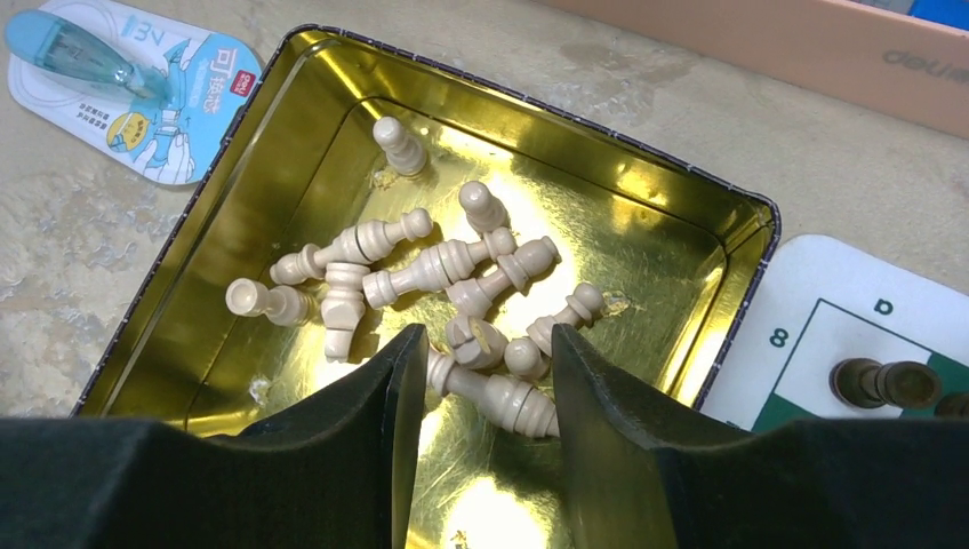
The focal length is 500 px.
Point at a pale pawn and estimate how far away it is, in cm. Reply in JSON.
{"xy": [472, 294], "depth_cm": 17.7}
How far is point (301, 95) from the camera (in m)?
0.183
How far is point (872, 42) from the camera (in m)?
0.154
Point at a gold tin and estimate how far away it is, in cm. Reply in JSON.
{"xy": [664, 235], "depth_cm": 18.2}
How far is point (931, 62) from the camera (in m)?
0.151
